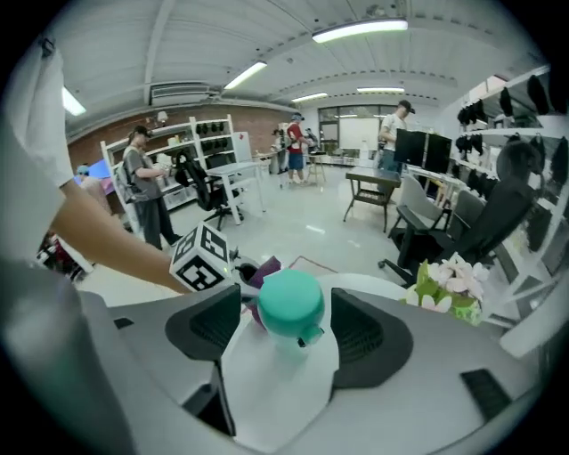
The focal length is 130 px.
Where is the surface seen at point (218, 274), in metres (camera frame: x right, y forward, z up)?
(-0.085, 0.162, -0.062)

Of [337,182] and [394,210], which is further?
[337,182]

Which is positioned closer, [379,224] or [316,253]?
[316,253]

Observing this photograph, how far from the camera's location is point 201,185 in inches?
61.05

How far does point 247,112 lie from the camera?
3.77 m

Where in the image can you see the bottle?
[289, 307]

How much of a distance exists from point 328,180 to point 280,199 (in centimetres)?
175.7

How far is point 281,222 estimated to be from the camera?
1.94 meters

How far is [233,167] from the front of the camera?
1.78 meters

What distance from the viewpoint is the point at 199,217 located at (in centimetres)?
231.8

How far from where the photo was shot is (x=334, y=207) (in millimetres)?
2156

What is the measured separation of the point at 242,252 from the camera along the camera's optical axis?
4.869 feet

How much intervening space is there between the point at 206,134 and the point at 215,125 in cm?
34.8

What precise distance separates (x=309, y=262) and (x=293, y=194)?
1857 mm

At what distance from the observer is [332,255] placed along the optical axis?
1.32 m

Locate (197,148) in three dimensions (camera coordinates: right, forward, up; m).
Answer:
(-2.126, 2.657, 1.910)

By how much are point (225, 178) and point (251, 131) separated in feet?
12.73

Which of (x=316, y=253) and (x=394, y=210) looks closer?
(x=316, y=253)
